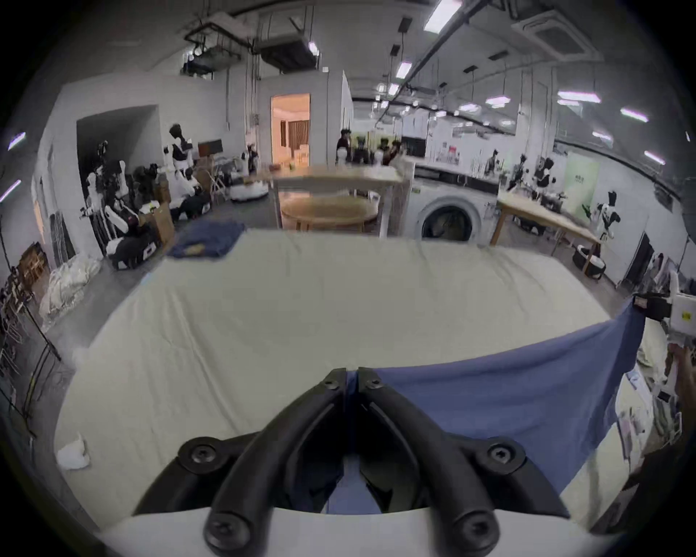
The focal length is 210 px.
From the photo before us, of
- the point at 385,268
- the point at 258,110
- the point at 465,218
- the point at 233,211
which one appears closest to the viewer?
the point at 385,268

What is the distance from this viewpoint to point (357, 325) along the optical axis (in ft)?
1.429

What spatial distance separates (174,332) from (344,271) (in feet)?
1.579

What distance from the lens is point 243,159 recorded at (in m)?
2.640

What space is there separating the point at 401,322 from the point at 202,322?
458 millimetres

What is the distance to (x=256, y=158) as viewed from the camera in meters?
2.879

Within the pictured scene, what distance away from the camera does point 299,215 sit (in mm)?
1363

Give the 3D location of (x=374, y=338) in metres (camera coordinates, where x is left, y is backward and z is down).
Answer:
(-0.054, -0.409, 0.121)

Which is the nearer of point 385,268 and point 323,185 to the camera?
point 385,268

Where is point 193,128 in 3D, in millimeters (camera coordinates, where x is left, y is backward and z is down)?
(3525, -2958, -3414)

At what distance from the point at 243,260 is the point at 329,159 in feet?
18.350

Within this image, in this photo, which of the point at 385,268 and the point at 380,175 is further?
the point at 380,175

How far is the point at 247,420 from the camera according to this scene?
249mm

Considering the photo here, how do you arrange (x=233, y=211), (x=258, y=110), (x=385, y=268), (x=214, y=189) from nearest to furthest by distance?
(x=385, y=268)
(x=233, y=211)
(x=214, y=189)
(x=258, y=110)

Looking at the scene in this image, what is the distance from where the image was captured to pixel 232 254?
0.637 m

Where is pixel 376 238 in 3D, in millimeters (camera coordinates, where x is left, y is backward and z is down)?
(-109, -796, -159)

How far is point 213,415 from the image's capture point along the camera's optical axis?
0.241 meters

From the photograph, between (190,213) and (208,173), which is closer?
(190,213)

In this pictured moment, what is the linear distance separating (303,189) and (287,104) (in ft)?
18.297

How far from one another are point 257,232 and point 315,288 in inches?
17.83

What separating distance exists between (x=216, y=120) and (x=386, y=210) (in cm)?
553.0

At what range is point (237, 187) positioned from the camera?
2.951m

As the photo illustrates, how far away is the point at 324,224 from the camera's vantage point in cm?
129.3
